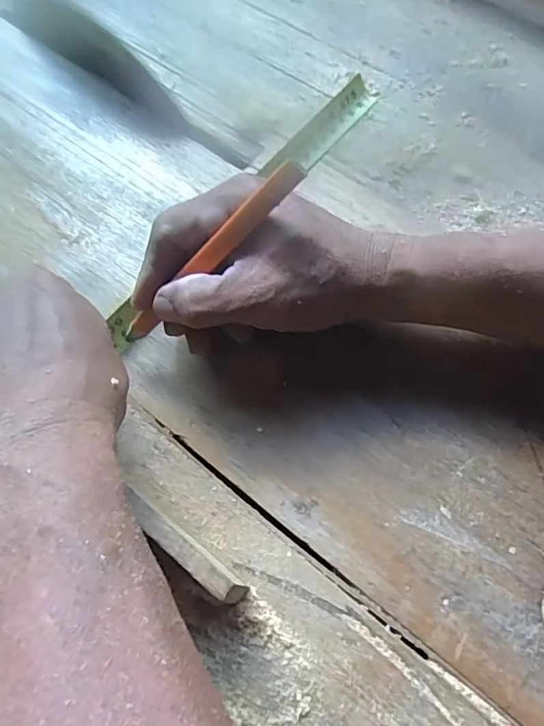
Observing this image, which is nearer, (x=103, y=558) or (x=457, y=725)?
(x=103, y=558)

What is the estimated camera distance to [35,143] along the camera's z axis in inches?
15.22

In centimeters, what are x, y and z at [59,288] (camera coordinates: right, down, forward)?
(-8.9, -3.1, 22.2)

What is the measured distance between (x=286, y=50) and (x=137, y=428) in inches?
12.53

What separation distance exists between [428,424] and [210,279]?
140 millimetres

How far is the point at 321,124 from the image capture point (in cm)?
36.8

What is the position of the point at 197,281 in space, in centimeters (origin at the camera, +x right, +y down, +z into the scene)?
(-3.5, -3.8, 24.8)

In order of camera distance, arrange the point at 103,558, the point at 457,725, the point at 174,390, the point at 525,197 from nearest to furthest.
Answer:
the point at 103,558, the point at 457,725, the point at 174,390, the point at 525,197

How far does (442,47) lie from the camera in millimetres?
402

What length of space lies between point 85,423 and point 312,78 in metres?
0.33

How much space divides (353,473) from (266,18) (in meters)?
0.37

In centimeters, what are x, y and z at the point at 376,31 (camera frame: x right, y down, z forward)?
(8.2, -25.8, 41.3)

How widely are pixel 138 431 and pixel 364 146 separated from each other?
24.3cm

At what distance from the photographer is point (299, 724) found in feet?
0.77

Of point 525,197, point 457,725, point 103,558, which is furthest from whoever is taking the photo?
point 525,197

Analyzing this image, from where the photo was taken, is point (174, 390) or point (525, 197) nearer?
point (174, 390)

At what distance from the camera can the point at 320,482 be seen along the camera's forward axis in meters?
0.28

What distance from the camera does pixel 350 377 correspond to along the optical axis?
0.30m

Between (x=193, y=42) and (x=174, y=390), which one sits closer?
(x=174, y=390)

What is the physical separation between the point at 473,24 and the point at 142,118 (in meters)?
0.26

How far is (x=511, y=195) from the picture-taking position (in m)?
0.34

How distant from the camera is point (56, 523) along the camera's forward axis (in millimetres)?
143

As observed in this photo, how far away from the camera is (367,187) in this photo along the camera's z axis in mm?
354
